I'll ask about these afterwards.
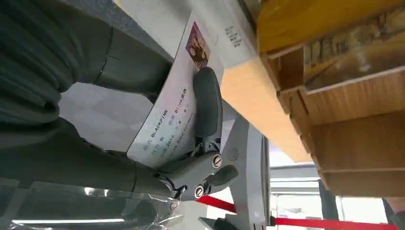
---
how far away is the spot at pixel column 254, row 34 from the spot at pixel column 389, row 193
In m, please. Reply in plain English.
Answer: A straight line from the spot at pixel column 389, row 193 to the spot at pixel column 254, row 34 would be 0.187 m long.
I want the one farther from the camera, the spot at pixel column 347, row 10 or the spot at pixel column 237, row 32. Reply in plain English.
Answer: Comparing the spot at pixel column 237, row 32 and the spot at pixel column 347, row 10, the more distant object is the spot at pixel column 237, row 32.
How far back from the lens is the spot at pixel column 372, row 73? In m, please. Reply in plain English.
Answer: Measured from the camera, the spot at pixel column 372, row 73 is 0.092 m away.
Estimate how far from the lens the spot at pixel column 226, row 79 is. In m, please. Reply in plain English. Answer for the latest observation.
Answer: The estimated depth of the spot at pixel column 226, row 79 from the camera is 0.285 m.
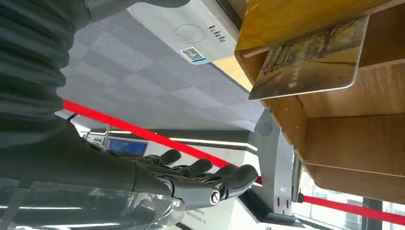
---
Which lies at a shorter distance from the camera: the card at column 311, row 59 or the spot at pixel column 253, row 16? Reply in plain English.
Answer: Of the card at column 311, row 59 and the spot at pixel column 253, row 16, the shallower in depth is the card at column 311, row 59.
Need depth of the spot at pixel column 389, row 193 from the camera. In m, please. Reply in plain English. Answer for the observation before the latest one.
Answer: The estimated depth of the spot at pixel column 389, row 193 from the camera is 0.184 m.
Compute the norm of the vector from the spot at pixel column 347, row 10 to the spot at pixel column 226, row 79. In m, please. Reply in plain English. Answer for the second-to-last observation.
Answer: The spot at pixel column 347, row 10 and the spot at pixel column 226, row 79 sit about 0.171 m from each other.
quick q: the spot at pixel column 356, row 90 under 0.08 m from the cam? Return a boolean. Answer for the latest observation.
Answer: false
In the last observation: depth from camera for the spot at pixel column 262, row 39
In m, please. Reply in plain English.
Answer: The spot at pixel column 262, row 39 lies at roughly 0.145 m from the camera.
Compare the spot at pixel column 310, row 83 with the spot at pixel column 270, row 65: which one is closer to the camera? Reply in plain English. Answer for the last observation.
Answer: From the camera's viewpoint, the closer of the spot at pixel column 310, row 83 and the spot at pixel column 270, row 65 is the spot at pixel column 310, row 83.
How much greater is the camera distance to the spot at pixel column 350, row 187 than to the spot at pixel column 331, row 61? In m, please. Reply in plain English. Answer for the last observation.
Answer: The spot at pixel column 350, row 187 sits deeper in the scene than the spot at pixel column 331, row 61, by 0.102 m.
